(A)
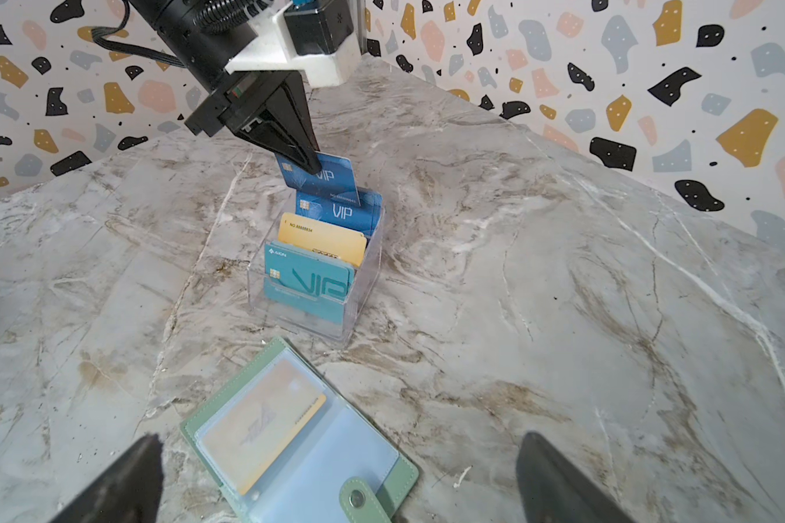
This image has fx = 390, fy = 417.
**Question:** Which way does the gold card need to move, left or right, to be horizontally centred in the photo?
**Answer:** Right

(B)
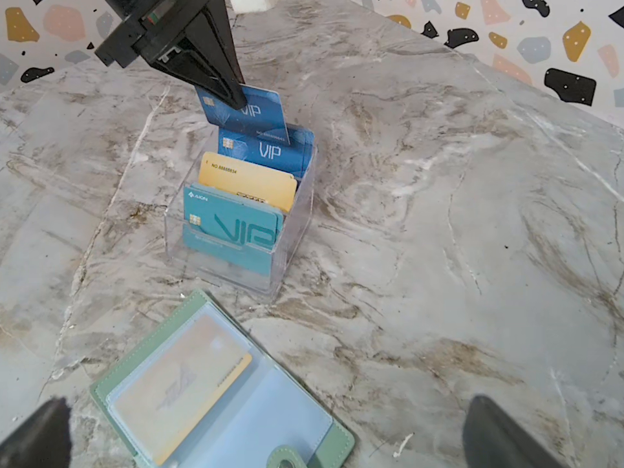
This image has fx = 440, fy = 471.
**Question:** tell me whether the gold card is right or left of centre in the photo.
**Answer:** Left

